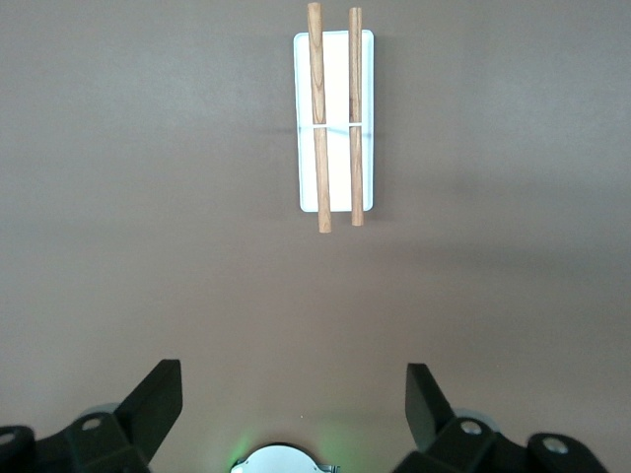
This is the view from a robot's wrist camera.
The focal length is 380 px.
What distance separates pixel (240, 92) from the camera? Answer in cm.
53.2 cm
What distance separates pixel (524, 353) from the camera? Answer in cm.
62.1 cm
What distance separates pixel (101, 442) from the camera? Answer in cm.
9.9 cm
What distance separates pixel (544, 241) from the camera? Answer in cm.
56.9 cm
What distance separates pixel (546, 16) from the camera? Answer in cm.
48.9 cm
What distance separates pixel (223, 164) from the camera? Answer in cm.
56.1 cm
